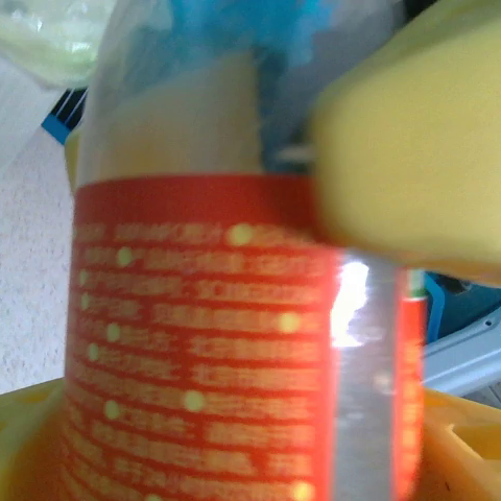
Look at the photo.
To get the tool pointing straight at the bottle @ [204, 334], which way do I go and by how much? Reply in plain English. Answer: Centering the claw on the bottle @ [204, 334] means moving it 0.3 centimetres left and 4.1 centimetres up.
